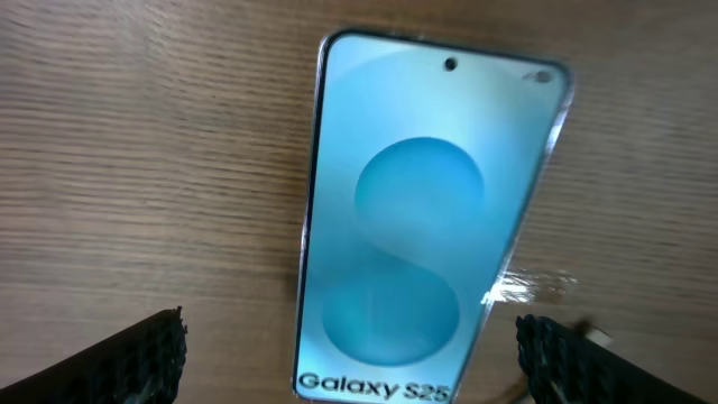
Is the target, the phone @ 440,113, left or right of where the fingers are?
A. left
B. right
B. right
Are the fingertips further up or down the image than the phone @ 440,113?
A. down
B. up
A. down
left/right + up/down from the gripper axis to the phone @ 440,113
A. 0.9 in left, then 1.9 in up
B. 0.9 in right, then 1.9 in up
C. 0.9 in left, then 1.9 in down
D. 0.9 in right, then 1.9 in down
B. 0.9 in right, then 1.9 in up
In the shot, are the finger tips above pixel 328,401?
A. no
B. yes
B. yes
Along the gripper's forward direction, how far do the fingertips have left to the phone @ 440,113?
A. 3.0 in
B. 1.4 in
B. 1.4 in
